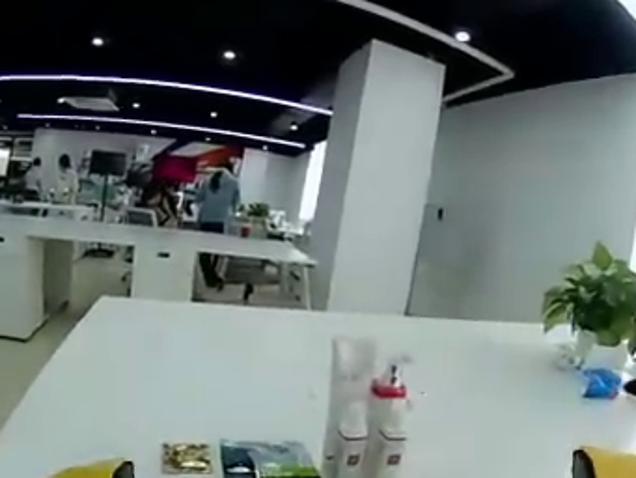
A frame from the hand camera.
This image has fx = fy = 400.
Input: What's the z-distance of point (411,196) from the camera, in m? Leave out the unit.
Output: 2.99
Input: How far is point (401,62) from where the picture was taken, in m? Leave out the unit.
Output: 2.83
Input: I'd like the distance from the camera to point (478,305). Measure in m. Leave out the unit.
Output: 3.08
